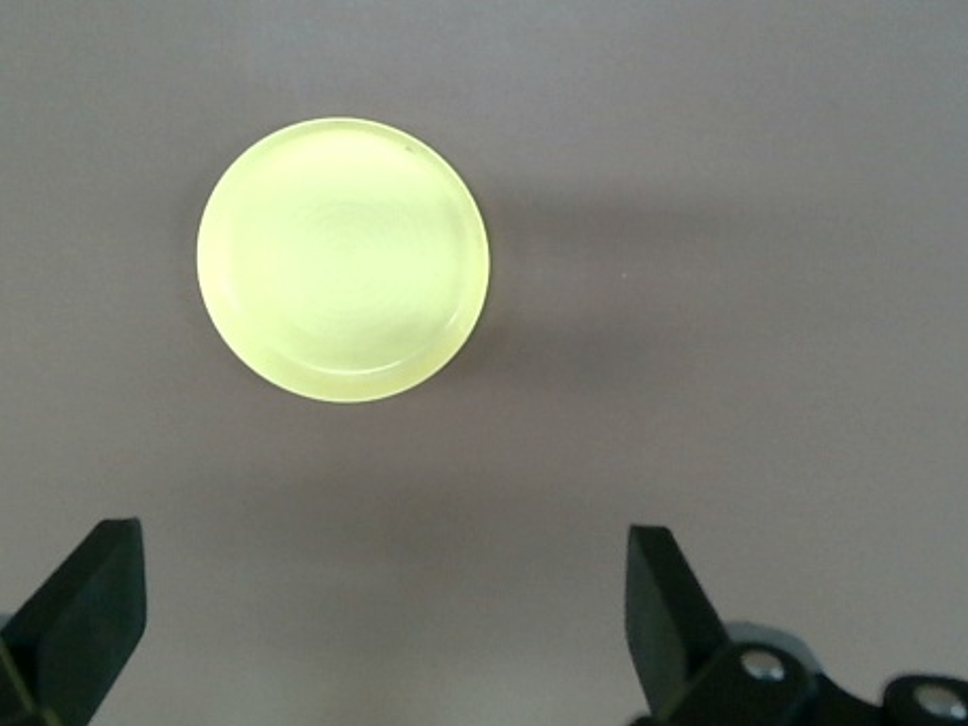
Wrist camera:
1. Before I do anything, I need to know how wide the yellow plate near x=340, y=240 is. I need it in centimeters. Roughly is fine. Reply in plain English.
The true width of the yellow plate near x=340, y=240 is 19 cm.
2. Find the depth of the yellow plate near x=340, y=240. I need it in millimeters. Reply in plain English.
The yellow plate near x=340, y=240 is at a depth of 535 mm.
